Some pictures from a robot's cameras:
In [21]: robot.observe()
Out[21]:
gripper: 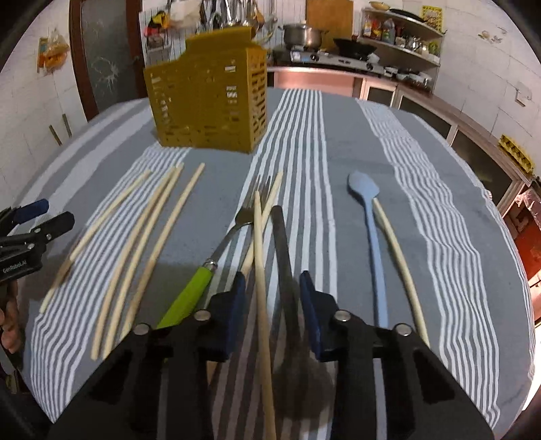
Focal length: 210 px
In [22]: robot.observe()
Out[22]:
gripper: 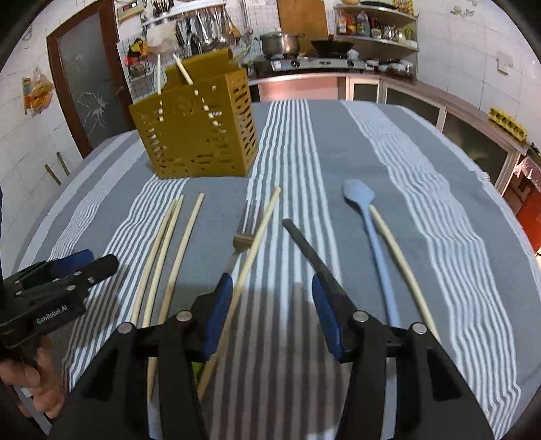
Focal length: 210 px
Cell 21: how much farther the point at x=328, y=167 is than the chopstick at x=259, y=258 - 7.9 centimetres
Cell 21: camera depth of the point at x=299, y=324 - 12.0 centimetres
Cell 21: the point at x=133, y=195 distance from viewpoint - 19.9 centimetres
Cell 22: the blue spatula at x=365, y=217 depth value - 18.2 centimetres
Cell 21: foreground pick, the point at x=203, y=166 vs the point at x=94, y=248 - the point at x=94, y=248
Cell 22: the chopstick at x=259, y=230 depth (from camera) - 18.8 centimetres
